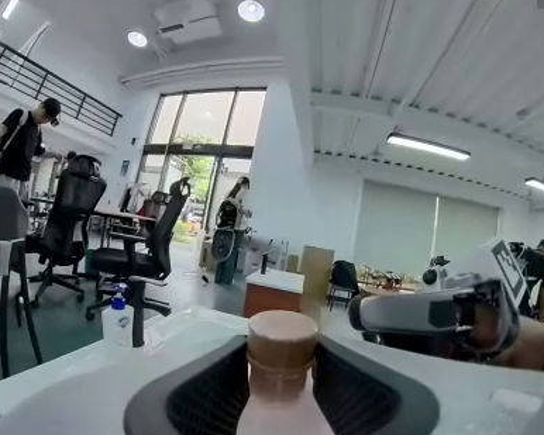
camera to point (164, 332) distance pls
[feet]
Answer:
Depth: 1.8 ft.
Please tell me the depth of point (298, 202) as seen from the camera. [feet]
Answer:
Around 14.4 ft.
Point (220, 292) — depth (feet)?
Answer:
Maybe 8.5 ft.
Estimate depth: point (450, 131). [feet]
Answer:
I'd estimate 6.9 ft.
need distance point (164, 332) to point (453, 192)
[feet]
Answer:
roughly 17.5 ft
